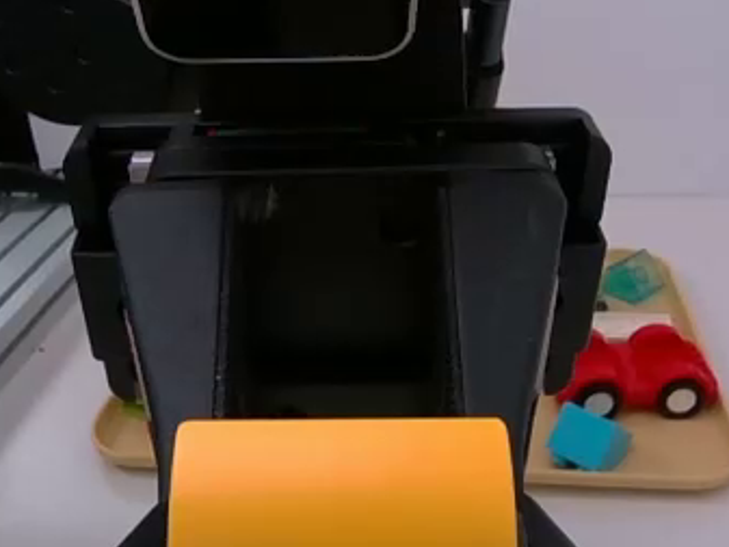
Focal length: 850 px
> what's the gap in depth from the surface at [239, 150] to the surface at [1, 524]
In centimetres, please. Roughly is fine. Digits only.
33
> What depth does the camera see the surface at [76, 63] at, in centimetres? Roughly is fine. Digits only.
22
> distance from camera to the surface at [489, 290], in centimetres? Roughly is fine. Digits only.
13
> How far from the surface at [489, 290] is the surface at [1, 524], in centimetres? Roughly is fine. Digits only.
43
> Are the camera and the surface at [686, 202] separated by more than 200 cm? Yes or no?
no
